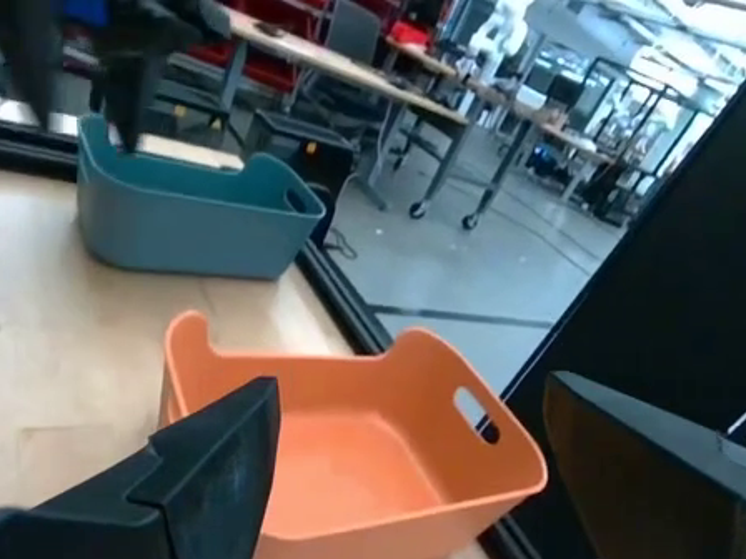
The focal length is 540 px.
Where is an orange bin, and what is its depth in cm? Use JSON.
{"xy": [395, 483], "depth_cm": 35.4}
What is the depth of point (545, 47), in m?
4.618
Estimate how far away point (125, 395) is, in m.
0.327
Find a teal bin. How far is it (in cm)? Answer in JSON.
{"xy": [177, 217], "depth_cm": 41.2}
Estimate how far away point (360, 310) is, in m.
0.496
